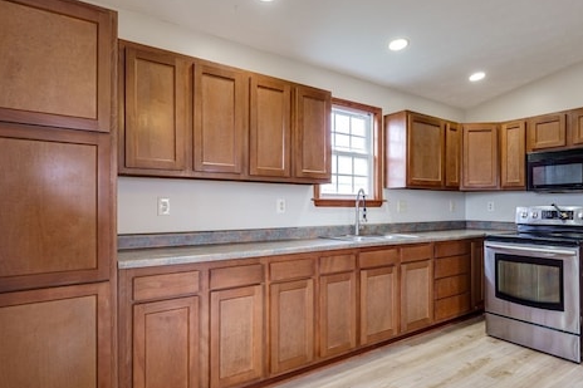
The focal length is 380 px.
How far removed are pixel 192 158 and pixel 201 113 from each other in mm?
300

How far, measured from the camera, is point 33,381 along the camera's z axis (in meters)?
1.82

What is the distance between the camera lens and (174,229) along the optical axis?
2715 millimetres

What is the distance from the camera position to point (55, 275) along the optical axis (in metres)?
1.88

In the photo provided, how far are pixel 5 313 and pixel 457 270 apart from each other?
3.40 meters

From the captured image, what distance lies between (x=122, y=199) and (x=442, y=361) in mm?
2581

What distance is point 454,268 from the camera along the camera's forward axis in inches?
140

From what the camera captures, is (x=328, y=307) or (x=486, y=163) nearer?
(x=328, y=307)

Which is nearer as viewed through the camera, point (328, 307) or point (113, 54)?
point (113, 54)

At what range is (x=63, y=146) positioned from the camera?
191cm

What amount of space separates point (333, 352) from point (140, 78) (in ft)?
7.34

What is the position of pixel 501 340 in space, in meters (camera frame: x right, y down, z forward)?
(1.87, 1.30, 3.18)

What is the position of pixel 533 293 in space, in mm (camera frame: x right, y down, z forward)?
(2032, 834, 2994)

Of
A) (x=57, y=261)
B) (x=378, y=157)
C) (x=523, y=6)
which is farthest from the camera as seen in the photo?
(x=378, y=157)

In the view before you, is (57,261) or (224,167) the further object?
(224,167)

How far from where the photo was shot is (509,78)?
12.6 feet

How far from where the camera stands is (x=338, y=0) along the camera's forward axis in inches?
98.6

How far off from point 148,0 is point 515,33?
276 cm

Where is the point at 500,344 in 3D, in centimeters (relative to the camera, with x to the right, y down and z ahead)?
(181, 131, 311)

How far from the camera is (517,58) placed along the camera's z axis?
341cm

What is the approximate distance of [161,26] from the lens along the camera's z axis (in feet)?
8.90

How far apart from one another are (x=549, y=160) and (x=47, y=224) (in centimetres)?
398

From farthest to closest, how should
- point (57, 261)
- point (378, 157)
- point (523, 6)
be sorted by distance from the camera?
point (378, 157), point (523, 6), point (57, 261)
